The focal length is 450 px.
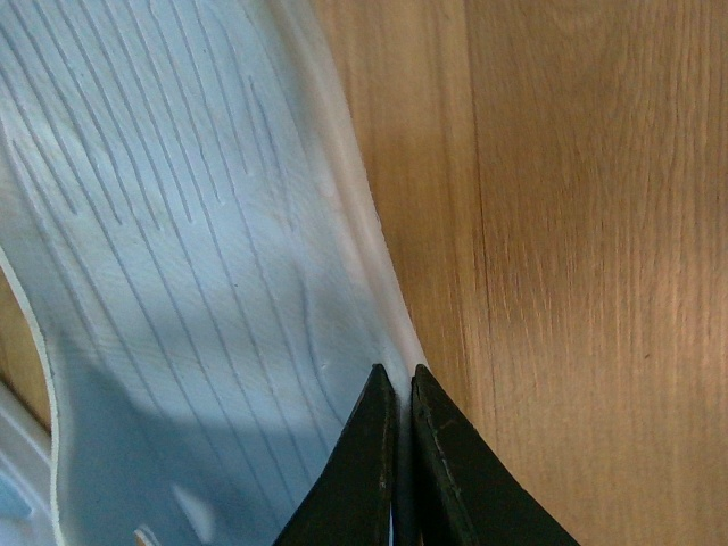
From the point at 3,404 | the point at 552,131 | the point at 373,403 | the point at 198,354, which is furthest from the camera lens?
the point at 3,404

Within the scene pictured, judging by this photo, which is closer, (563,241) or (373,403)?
(373,403)

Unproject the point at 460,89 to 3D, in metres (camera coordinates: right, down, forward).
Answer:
(0.037, -0.072, 0.172)

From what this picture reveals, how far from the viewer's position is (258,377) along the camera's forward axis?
0.446 ft

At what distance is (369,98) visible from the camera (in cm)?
17.9

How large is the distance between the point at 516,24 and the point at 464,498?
167 millimetres

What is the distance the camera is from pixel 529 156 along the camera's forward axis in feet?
0.559

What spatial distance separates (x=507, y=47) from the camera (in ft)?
0.547

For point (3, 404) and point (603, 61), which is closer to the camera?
point (603, 61)

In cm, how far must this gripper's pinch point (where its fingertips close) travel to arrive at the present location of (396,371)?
1.0

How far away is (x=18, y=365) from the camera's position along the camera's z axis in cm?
22.3

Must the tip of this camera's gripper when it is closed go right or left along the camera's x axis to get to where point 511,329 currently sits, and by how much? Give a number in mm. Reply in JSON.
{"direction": "right", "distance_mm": 51}

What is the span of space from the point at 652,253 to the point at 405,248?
91mm

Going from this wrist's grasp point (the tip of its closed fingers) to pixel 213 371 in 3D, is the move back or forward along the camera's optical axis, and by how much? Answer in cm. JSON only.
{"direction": "forward", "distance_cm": 3.5}

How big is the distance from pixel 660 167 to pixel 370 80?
112 millimetres

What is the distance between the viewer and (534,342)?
180 mm

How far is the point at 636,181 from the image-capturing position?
6.44 inches

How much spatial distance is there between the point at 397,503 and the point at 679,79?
0.169 metres

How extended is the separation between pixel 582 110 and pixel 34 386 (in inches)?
10.83

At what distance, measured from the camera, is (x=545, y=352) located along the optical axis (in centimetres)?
18.0

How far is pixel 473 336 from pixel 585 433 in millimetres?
59

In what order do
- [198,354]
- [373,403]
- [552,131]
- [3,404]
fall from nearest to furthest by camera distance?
[373,403] → [198,354] → [552,131] → [3,404]

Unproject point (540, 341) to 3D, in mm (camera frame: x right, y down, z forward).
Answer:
(70, 25, 179)

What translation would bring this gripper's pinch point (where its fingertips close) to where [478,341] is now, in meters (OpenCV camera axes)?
(0.038, 0.003, 0.084)

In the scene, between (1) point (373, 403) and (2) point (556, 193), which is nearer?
(1) point (373, 403)

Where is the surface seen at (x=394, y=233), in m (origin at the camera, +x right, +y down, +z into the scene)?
(0.012, -0.018, 0.184)

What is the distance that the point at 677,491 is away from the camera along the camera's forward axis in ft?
0.575
